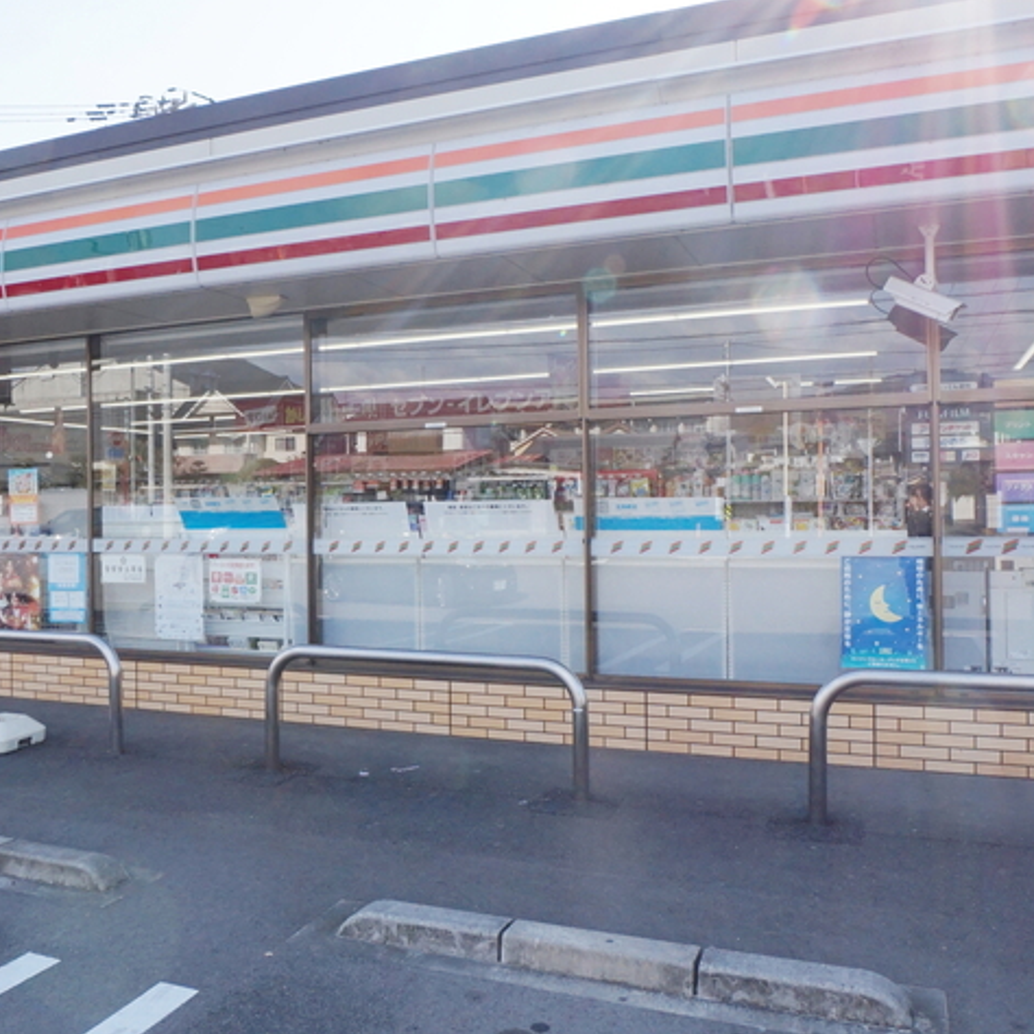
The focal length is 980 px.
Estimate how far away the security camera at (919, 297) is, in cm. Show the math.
Endpoints: (881, 288), (962, 309)
True size ≈ 39.7 cm
Size in the image = √((962 - 881)² + (309 - 288)²) = 84 px
Distance from the camera = focal length · true size / size in the image = 980 · 39.7 / 84 = 463.2 cm
